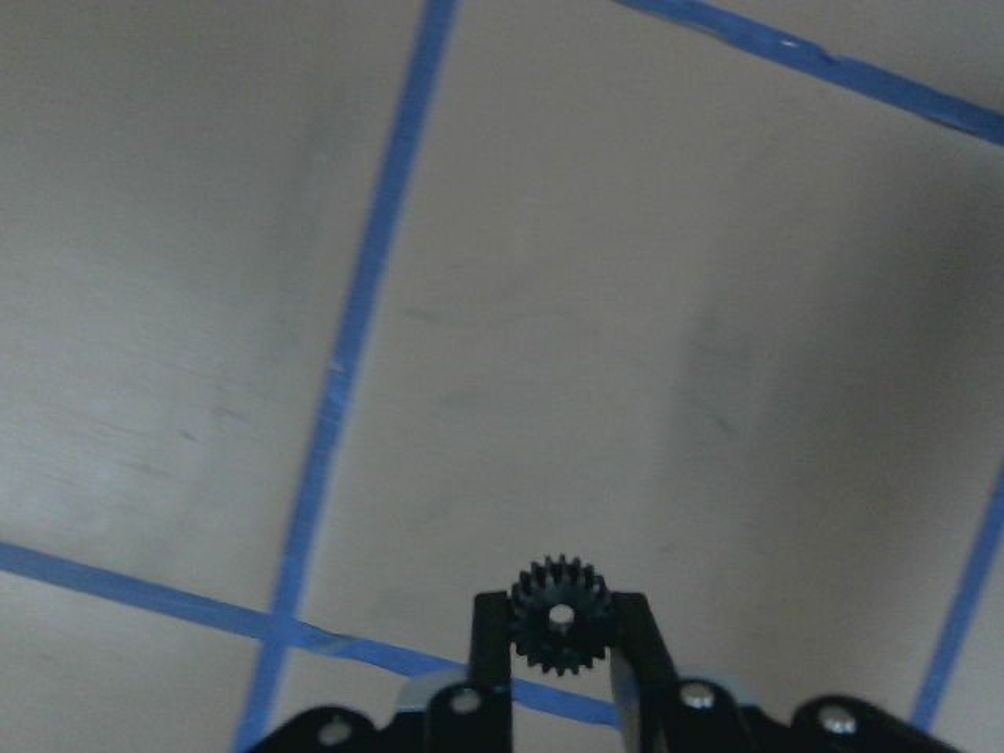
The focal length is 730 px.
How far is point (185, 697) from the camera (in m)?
0.257
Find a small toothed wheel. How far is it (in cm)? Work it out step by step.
Pixel: (562, 628)
Edge pixels: (560, 557), (565, 670)
Size in pixels = √((565 - 560)² + (670 - 557)²) = 113 px
Actual size ≈ 2.1 cm
Depth = focal length × actual size / size in pixels = 730 × 2.1 / 113 = 13.6 cm
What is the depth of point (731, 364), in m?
0.251
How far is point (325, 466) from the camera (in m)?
0.248
